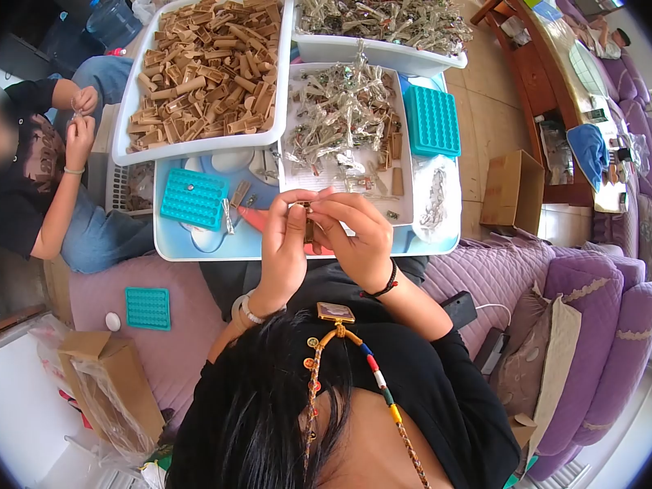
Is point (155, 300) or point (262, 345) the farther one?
point (155, 300)

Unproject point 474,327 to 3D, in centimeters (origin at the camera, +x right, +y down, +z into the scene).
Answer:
(39.3, 21.8, 55.3)

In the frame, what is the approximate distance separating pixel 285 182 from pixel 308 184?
38mm

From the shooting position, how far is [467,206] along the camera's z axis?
40.59 inches

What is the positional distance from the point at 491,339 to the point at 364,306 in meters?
0.465

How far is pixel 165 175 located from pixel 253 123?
0.712 ft

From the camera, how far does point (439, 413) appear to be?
17.5 cm

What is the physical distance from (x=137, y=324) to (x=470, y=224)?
130.7 cm

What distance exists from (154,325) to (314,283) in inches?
15.96

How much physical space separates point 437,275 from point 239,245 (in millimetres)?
451

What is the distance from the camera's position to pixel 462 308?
0.502 m

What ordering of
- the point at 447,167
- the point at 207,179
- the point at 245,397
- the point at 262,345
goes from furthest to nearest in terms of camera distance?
the point at 447,167
the point at 207,179
the point at 262,345
the point at 245,397

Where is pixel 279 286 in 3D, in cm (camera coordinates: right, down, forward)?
(-4.7, 4.2, 24.4)

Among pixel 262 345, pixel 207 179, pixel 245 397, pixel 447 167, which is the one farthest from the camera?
pixel 447 167

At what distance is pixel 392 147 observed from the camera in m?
0.406

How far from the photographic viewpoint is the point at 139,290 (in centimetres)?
45.9

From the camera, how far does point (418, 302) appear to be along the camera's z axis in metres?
0.300

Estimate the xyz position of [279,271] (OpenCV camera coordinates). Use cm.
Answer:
(-4.5, 2.6, 23.9)

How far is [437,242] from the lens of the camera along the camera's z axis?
42.6 cm

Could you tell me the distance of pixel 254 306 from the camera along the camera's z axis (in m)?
0.270

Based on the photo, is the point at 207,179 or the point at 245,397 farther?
the point at 207,179

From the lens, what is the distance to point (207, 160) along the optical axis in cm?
39.5
